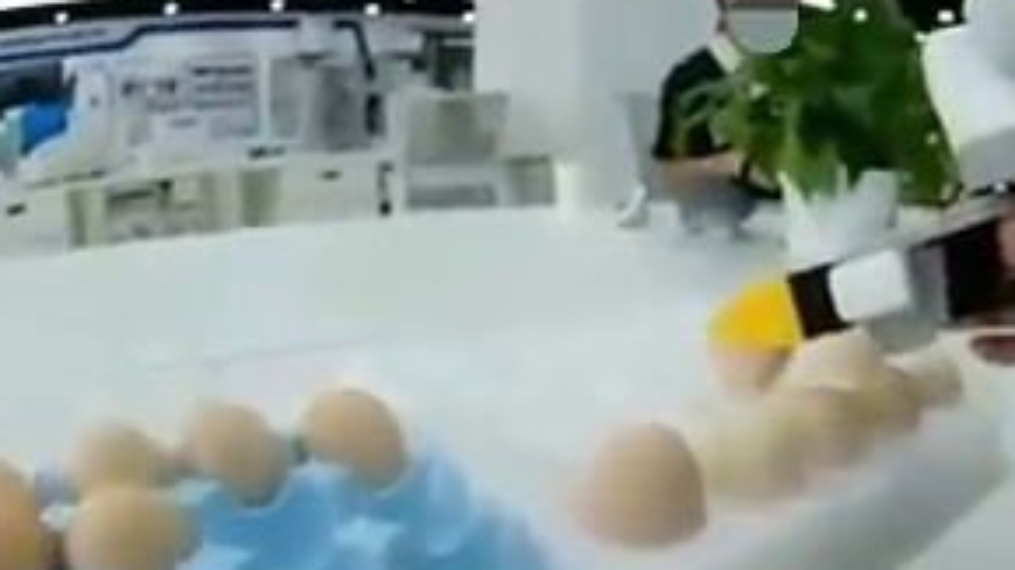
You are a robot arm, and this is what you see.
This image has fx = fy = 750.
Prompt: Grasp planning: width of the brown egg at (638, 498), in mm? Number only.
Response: 41

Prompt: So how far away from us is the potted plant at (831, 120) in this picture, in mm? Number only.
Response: 717

